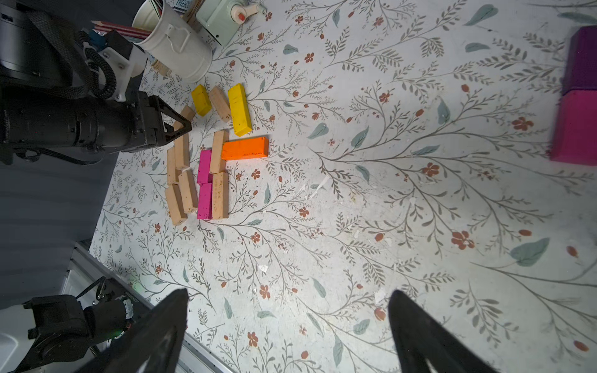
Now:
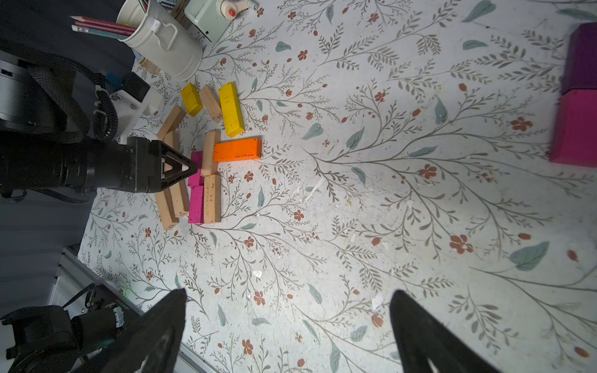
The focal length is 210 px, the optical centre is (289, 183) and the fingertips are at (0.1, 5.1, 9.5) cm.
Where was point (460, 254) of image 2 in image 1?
[462, 249]
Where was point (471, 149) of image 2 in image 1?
[473, 147]
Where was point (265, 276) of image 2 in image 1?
[270, 271]
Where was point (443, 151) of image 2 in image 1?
[445, 150]
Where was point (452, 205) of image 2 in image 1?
[454, 202]
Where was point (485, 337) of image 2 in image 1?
[486, 331]
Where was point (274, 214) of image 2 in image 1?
[280, 210]
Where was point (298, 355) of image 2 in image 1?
[301, 347]
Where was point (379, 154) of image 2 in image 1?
[383, 153]
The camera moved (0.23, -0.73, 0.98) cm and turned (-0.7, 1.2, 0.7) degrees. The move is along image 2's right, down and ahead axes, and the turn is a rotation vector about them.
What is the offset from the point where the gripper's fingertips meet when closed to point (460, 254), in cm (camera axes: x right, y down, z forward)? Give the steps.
Same point in image 1: (462, 249)
Lens distortion: small, but non-square pixels can throw off triangulation
Estimated depth ≈ 21.3 cm
Right of the camera ≈ 17.5 cm
Down from the camera ≈ 6.8 cm
From the fingertips = (right, down, depth) − fingertips = (17.5, 6.8, 21.3) − (0.1, 5.1, 9.5) = (17.4, 1.7, 11.8) cm
Is that point where the fingertips would close? no
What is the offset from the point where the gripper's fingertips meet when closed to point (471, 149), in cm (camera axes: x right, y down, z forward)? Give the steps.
Same point in image 1: (473, 147)
Lens distortion: small
Without the rotation = (473, 147) rotated by (0.7, -1.2, -0.7) degrees = (465, 143)
Shift in x = 465 − 471 = -6 px, too small to triangulate
Estimated depth ≈ 22.3 cm
Right of the camera ≈ 19.5 cm
Down from the camera ≈ -3.4 cm
From the fingertips = (right, down, depth) − fingertips = (19.5, -3.4, 22.3) − (0.1, 5.1, 9.5) = (19.4, -8.5, 12.8) cm
Is that point where the fingertips would close? no
